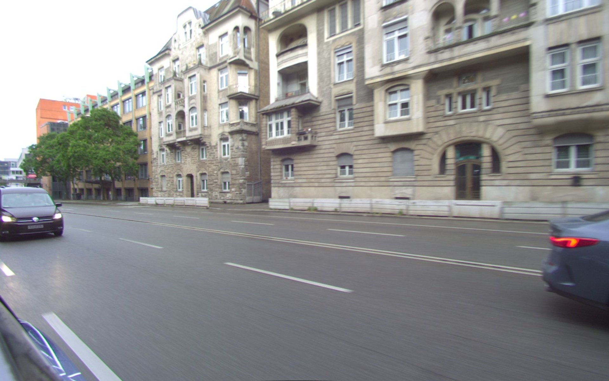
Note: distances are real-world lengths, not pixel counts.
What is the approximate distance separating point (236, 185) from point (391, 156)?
624 inches

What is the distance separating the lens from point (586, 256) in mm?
3222

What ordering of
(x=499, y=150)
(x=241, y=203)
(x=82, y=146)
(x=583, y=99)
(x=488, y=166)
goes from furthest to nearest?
(x=82, y=146) > (x=241, y=203) > (x=499, y=150) > (x=488, y=166) > (x=583, y=99)

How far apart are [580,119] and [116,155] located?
2025 inches

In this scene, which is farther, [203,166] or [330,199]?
[203,166]

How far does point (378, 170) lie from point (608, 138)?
35.2ft

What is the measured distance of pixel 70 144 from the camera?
147 feet

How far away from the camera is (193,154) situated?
116 feet

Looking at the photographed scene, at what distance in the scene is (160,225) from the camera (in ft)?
47.2

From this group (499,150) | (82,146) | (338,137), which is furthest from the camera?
(82,146)

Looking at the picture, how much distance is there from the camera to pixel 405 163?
64.4 feet

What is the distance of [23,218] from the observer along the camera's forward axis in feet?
36.6

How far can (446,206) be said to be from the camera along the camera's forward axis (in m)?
15.3

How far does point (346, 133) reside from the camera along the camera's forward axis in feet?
72.3

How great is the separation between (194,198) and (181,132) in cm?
729

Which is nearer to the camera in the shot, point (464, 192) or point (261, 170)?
point (464, 192)

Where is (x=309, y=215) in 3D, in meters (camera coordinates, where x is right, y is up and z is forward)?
(0.57, -1.53, 19.19)

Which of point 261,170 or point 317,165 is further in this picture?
point 261,170

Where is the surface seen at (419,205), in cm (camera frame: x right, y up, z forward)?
(613, -81, 1618)

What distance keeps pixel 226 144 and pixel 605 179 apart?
27.7m

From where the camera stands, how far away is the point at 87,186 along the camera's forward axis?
248 feet

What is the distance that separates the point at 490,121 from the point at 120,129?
173 ft

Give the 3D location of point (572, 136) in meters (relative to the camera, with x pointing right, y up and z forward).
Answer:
(12.48, 2.36, 14.47)
